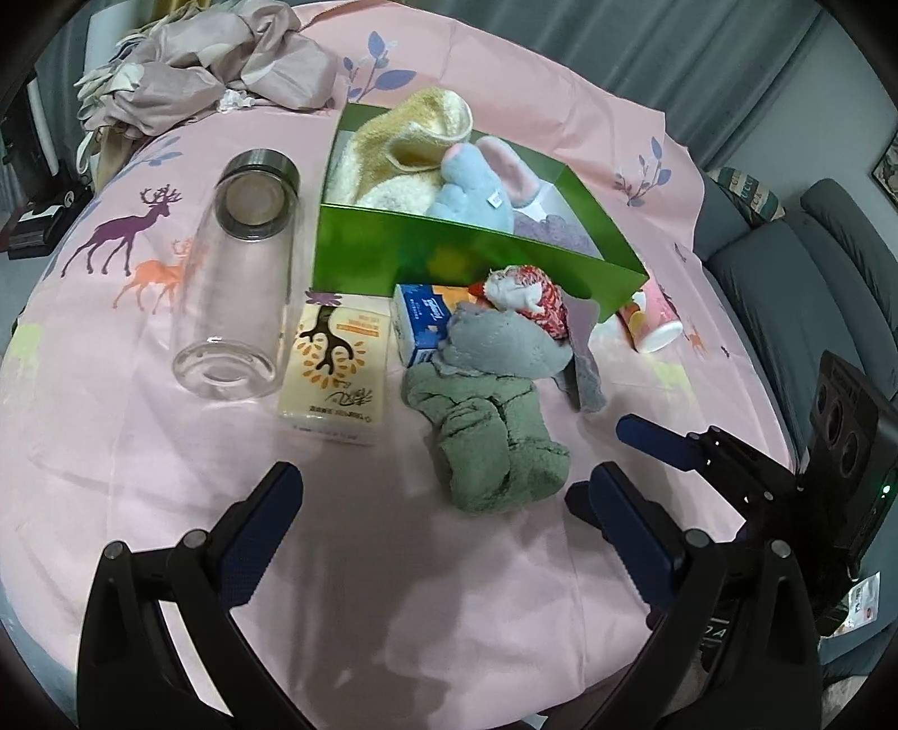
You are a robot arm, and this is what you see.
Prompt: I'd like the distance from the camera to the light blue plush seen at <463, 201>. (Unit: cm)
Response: 19.8 cm.

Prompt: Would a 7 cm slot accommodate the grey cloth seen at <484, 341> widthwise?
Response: Yes.

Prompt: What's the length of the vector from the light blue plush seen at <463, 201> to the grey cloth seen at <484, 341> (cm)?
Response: 9.4 cm.

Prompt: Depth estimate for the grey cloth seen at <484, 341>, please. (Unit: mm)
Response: 176 mm.

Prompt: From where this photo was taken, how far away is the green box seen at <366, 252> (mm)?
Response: 190 mm.

